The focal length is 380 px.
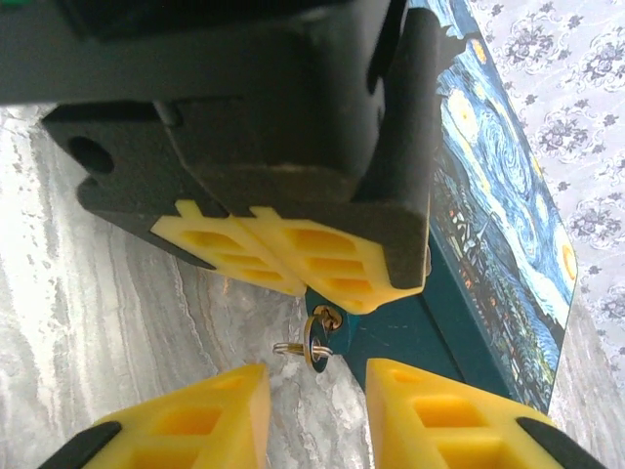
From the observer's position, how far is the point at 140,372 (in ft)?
0.399

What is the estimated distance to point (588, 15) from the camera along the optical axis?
1.348 feet

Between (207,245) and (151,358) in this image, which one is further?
(151,358)

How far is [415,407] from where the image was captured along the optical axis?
0.070m

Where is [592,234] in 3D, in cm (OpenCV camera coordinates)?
(34.9, 0.0, 47.3)

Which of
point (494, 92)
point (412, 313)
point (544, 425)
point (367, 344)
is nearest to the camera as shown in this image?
point (544, 425)

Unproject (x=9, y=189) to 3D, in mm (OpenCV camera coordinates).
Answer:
(-89, -13, 110)

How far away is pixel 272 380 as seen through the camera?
0.503 feet

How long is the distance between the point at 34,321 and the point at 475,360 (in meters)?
0.136

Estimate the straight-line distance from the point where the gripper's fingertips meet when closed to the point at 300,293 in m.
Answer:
0.021

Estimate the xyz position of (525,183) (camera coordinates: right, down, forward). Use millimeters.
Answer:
(104, -25, 185)

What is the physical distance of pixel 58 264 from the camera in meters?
0.113

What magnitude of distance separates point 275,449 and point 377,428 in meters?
0.083

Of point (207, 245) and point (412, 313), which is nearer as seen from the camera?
point (207, 245)

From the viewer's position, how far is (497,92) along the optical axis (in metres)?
0.188

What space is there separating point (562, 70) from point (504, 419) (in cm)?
50.7

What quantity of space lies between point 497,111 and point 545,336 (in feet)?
0.343

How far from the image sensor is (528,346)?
14.4 cm

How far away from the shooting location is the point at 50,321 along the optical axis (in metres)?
0.109

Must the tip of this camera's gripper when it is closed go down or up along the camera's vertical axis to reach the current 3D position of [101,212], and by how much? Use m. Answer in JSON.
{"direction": "up", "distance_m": 0.039}

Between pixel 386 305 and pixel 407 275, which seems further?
pixel 386 305

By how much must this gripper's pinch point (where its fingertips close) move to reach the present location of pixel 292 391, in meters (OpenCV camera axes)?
(-0.010, 0.030, 0.065)

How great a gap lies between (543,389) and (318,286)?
0.119 metres

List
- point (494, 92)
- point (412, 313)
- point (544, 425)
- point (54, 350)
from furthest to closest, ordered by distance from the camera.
point (494, 92) → point (412, 313) → point (54, 350) → point (544, 425)

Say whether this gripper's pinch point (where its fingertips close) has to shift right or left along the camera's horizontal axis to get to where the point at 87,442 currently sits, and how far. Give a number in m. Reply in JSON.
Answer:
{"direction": "left", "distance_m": 0.037}

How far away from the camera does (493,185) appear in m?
0.157

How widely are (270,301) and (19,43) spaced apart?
0.444 feet
